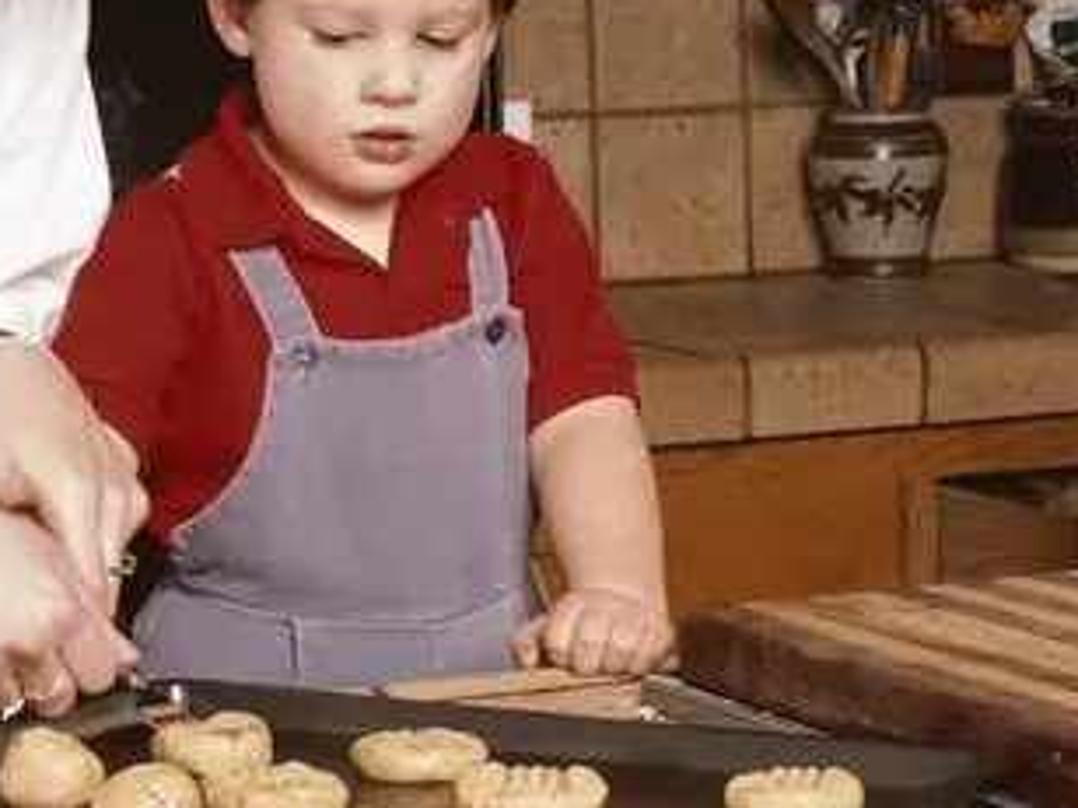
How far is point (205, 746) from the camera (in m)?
1.256
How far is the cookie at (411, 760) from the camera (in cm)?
126.1
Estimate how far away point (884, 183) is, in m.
3.332
